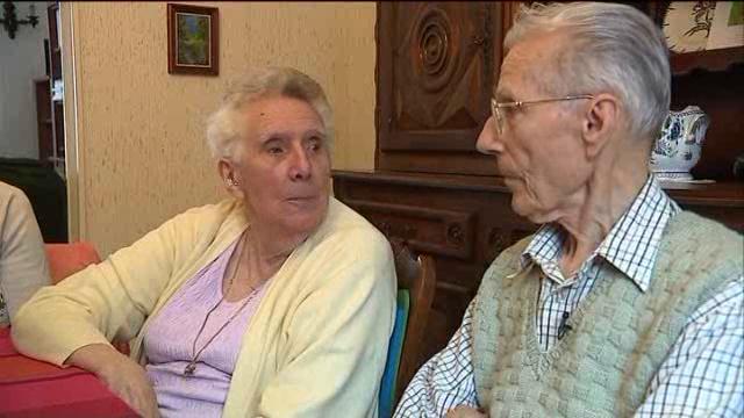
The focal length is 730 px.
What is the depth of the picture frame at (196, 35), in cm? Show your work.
Edges: (193, 5), (193, 75)
Physical size: about 31.5 cm
Size in pixels = 75 - 5 = 70 px
Depth = focal length * physical size / size in pixels = 730 * 31.5 / 70 = 328.5 cm
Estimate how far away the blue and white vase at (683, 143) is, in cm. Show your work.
Edges: (693, 105), (667, 180)
Physical size: about 17.4 cm
Size in pixels = sqrt((693 - 667)^2 + (180 - 105)^2) = 79 px
Depth = focal length * physical size / size in pixels = 730 * 17.4 / 79 = 160.8 cm
